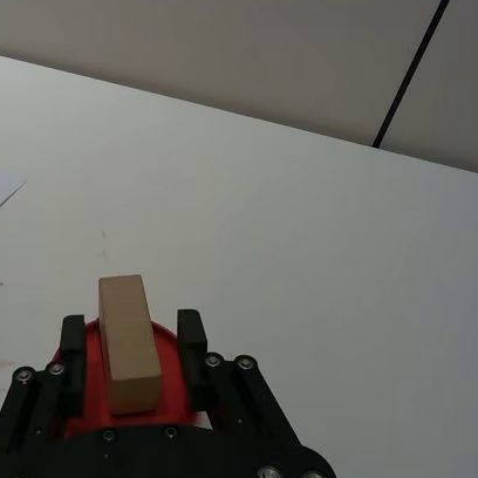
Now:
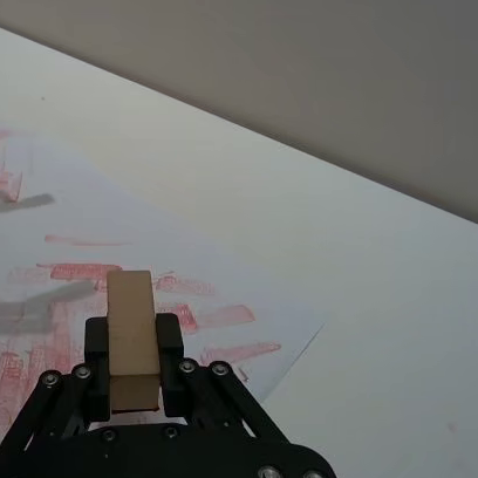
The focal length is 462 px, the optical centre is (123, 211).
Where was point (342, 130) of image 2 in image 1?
[59, 36]
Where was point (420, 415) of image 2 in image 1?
[82, 230]
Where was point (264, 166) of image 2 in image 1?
out of view
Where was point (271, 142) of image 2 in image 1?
[7, 58]
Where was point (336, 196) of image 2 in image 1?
[56, 92]
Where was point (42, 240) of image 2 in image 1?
out of view
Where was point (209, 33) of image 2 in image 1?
out of view
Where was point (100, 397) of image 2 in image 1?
on the gripper
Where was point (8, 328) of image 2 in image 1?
out of view
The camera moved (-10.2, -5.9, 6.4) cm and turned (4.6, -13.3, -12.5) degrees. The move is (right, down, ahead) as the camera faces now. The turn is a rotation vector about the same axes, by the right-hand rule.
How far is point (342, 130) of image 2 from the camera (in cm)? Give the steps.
Same point in image 1: (59, 36)
Lens distortion: small
Corrected for the turn = (59, 36) rotated by (-4.6, 13.3, 12.5) degrees = (201, 79)
Disparity in x = 201 - 342 = -141 px
Pixels from centre = 201 - 123 = 78 px
Depth = (focal length · move right - pixels from centre · move ahead) / disparity = (462 · (-10.2) - 78 · 6.4) / (-141) = (-4712.4 - 499.2) / (-141) = -5211.6 / (-141) = 37.0 cm
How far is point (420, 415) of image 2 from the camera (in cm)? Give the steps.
Same point in image 1: (82, 230)
Lens distortion: small
Corrected for the turn = (82, 230) rotated by (-4.6, 13.3, 12.5) degrees = (182, 270)
Disparity in x = 182 - 420 = -238 px
Pixels from centre = 182 - 123 = 59 px
Depth = (focal length · move right - pixels from centre · move ahead) / disparity = (462 · (-10.2) - 59 · 6.4) / (-238) = (-4712.4 - 377.6) / (-238) = -5090 / (-238) = 21.4 cm
